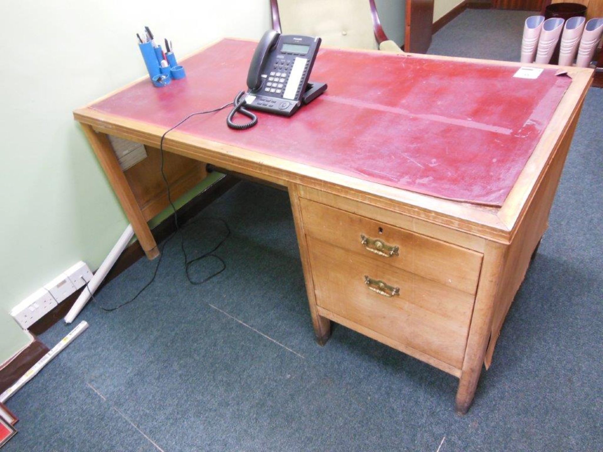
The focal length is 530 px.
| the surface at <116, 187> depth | 1.90m |
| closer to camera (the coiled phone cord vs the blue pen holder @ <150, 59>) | the coiled phone cord |
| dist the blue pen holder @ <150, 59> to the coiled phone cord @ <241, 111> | 0.48m |
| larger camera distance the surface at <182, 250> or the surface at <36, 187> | the surface at <182, 250> |
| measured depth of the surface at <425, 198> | 1.10m |
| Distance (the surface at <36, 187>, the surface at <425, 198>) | 1.28m |
